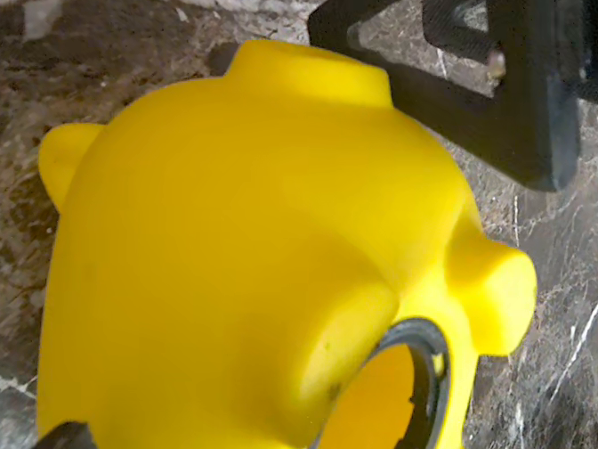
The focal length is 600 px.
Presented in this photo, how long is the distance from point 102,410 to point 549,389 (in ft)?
1.094

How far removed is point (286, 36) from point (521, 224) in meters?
0.191

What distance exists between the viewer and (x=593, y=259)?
409 millimetres

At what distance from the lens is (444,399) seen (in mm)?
133

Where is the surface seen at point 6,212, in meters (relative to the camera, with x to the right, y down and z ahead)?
(-0.073, -0.005, 0.167)

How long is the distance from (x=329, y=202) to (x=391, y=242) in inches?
0.54

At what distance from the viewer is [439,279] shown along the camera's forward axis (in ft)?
0.387

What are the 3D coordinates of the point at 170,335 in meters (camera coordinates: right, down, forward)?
(-0.019, 0.015, 0.101)

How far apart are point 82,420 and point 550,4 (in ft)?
0.349

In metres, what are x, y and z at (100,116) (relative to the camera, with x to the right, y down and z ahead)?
(-0.055, -0.030, 0.178)

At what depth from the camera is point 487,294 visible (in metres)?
0.123

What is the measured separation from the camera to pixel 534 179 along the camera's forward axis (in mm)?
118

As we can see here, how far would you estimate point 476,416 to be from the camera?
31.9 centimetres

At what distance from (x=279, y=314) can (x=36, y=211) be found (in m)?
0.101

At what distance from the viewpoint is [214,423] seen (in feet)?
0.321

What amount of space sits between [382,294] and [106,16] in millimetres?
121

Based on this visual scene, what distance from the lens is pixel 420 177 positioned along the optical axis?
0.393ft

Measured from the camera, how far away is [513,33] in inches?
4.36
